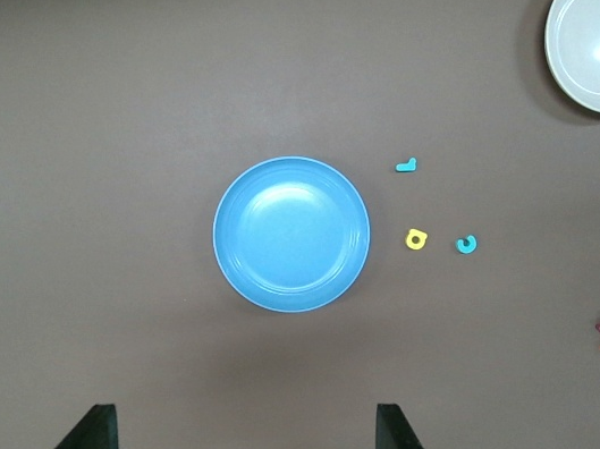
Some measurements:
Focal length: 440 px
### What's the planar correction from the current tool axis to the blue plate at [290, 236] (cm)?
Shift 2.9 centimetres to the right and 4.1 centimetres up.

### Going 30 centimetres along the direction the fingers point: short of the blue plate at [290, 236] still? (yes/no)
yes

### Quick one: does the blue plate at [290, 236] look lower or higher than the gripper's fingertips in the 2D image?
In the 2D image, the blue plate at [290, 236] appears higher than the gripper's fingertips.

